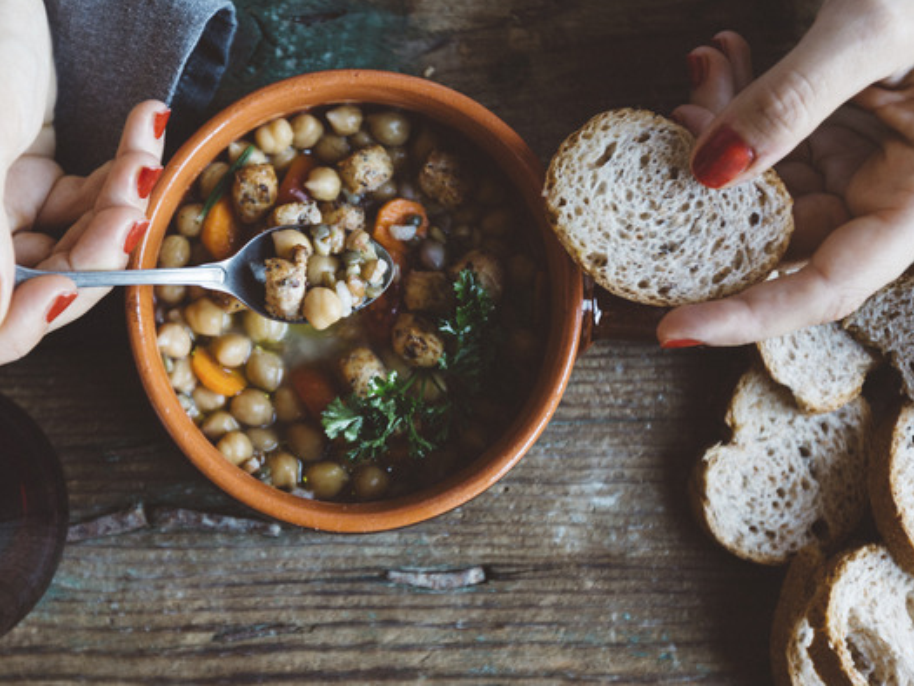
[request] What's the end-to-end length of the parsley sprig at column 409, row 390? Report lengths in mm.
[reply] 67 mm
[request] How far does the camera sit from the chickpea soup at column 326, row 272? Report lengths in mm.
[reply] 338 mm
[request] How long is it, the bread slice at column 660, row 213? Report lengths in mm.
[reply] 78 mm
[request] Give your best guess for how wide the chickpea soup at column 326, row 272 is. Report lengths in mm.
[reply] 131 mm
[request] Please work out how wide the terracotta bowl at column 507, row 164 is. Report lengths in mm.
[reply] 143 mm
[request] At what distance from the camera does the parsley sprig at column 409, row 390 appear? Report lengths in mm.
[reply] 349 mm
